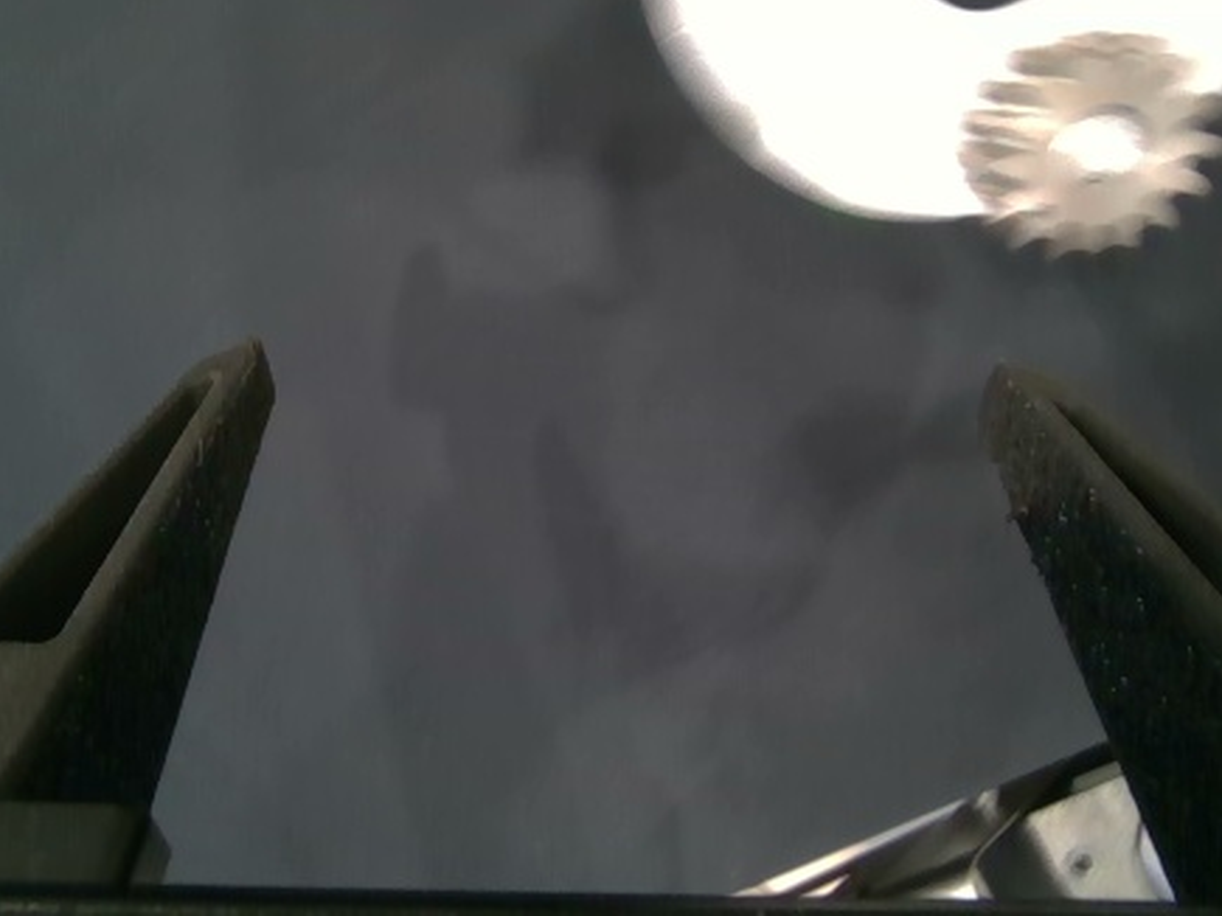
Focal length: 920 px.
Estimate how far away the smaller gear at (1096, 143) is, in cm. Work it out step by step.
True span ≈ 4.5 cm
Edges: (1076, 36), (1115, 244)
Apparent span = √((1115 - 1076)² + (244 - 36)²) = 212 px
Depth = focal length × true span / apparent span = 920 × 4.5 / 212 = 19.5 cm
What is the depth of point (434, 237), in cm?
22.6
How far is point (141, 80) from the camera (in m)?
0.216
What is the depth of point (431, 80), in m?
0.212
